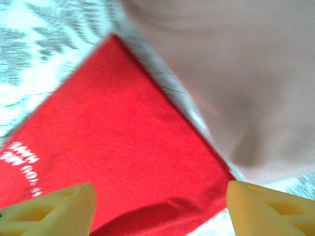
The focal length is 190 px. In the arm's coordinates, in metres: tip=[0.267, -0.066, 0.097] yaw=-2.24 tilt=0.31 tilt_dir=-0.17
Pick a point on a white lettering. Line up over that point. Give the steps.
White lettering: at (19, 159)
Spot straight below the gripper: (173, 142)
Offset right in the image ≈ -0.153 m
Offset up in the image ≈ -0.021 m
Image right, in the arm's axes = (cos(yaw), sin(yaw)) = (cos(-2.24), sin(-2.24)) = (-0.620, -0.784)
Image up, in the arm's axes = (-sin(yaw), cos(yaw)) = (0.784, -0.620)
Move = offset right × image right + offset up × image up = -0.153 × (-0.620, -0.784) + (-0.021) × (0.784, -0.620) = (0.078, 0.133) m
Goal = tip + move = (0.267, -0.066) + (0.078, 0.133) = (0.345, 0.067) m
Length of the move = √(0.078² + 0.133²) = 0.154 m
Lined up to begin with (within 0.02 m)? 0.154 ≥ 0.02, so no
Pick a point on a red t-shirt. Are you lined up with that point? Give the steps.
Red t-shirt: at (114, 148)
Spot straight below the gripper: (173, 142)
Offset right in the image ≈ -0.055 m
Offset up in the image ≈ -0.006 m
Image right, in the arm's axes = (cos(yaw), sin(yaw)) = (cos(-2.24), sin(-2.24)) = (-0.620, -0.784)
Image up, in the arm's axes = (-sin(yaw), cos(yaw)) = (0.784, -0.620)
Move = offset right × image right + offset up × image up = -0.055 × (-0.620, -0.784) + (-0.006) × (0.784, -0.620) = (0.029, 0.047) m
Goal = tip + move = (0.267, -0.066) + (0.029, 0.047) = (0.296, -0.019) m
Length of the move = √(0.029² + 0.047²) = 0.055 m
Lined up (within 0.02 m)? 0.055 ≥ 0.02, so no
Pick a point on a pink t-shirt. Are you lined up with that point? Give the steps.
Pink t-shirt: at (236, 73)
Spot straight below the gripper: (173, 142)
Offset right in the image ≈ 0.036 m
Offset up in the image ≈ 0.055 m
Image right, in the arm's axes = (cos(yaw), sin(yaw)) = (cos(-2.24), sin(-2.24)) = (-0.620, -0.784)
Image up, in the arm's axes = (-sin(yaw), cos(yaw)) = (0.784, -0.620)
Move = offset right × image right + offset up × image up = 0.036 × (-0.620, -0.784) + 0.055 × (0.784, -0.620) = (0.021, -0.062) m
Goal = tip + move = (0.267, -0.066) + (0.021, -0.062) = (0.288, -0.128) m
Length of the move = √(0.021² + (-0.062)²) = 0.065 m
Lined up (within 0.02 m)? 0.065 ≥ 0.02, so no
